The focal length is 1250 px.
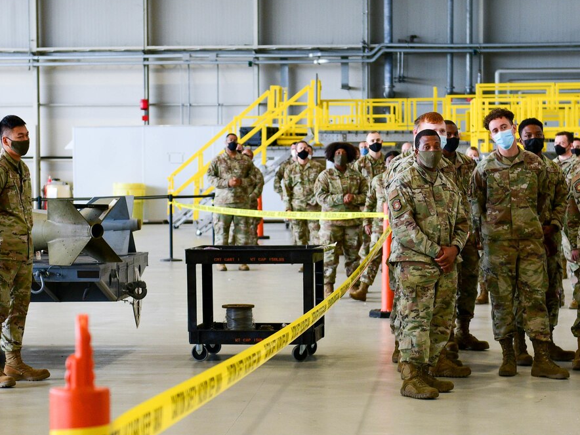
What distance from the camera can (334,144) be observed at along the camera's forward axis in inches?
601

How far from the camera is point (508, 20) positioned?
2981cm

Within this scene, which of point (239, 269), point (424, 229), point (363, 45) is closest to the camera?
point (424, 229)

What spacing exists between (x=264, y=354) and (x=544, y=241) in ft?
15.9

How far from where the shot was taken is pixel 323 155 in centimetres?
2310

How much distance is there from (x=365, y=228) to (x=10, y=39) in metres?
17.3

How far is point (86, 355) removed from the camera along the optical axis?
231 cm

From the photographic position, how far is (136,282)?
10.0 metres

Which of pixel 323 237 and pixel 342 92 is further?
pixel 342 92

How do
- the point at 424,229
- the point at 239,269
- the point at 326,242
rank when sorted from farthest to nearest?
the point at 239,269
the point at 326,242
the point at 424,229

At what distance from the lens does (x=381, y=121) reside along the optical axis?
2749 cm

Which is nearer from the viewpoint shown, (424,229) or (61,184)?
(424,229)

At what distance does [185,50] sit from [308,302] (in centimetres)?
2085

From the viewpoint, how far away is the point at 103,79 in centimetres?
3031

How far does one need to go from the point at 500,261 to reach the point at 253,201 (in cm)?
921

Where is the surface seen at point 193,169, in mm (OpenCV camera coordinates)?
(-2261, -1124, 29374)

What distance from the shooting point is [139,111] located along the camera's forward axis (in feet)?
99.8

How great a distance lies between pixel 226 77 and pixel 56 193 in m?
5.07

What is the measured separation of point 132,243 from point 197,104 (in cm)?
2010

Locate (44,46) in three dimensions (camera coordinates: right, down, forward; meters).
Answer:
(-5.87, -4.09, 29.84)

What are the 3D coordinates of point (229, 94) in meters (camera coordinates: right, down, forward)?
(-1.47, -2.95, 30.17)

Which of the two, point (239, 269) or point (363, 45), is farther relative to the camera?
point (363, 45)

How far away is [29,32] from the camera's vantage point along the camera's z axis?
97.4ft
